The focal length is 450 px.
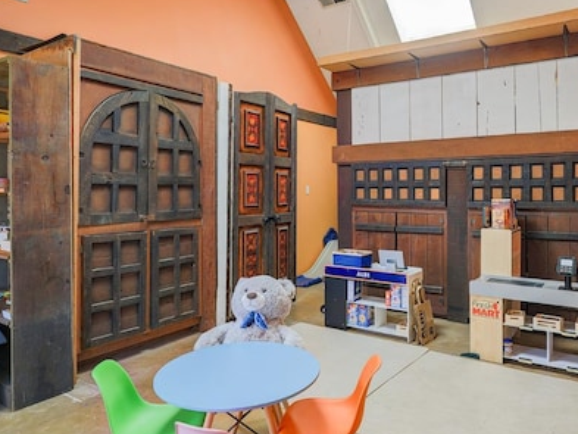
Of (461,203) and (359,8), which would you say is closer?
(461,203)

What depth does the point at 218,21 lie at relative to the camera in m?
5.40

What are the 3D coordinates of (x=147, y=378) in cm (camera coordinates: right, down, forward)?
(-102, 117, 340)

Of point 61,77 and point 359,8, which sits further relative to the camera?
point 359,8

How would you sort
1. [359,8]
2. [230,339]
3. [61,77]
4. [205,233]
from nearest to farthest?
1. [230,339]
2. [61,77]
3. [205,233]
4. [359,8]

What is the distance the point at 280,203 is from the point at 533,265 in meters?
2.85

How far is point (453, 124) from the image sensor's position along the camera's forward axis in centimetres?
457

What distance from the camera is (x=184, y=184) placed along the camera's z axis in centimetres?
426

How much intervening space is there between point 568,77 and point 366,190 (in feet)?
7.49

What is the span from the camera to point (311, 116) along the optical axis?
6921mm

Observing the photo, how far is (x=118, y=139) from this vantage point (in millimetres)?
3698

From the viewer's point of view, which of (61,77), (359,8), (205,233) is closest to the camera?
(61,77)

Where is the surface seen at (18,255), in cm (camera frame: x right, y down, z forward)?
(-169, 24, 297)

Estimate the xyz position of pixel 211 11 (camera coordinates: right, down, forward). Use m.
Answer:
(-0.90, -2.42, 5.29)

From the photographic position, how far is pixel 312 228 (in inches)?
274

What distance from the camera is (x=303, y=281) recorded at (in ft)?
21.0

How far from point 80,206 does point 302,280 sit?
357 cm

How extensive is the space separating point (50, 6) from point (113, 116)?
3.66ft

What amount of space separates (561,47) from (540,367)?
2.84 meters

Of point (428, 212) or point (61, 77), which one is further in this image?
point (428, 212)

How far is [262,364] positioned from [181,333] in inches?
102

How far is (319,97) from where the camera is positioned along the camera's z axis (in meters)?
7.25

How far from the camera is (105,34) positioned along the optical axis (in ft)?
13.8
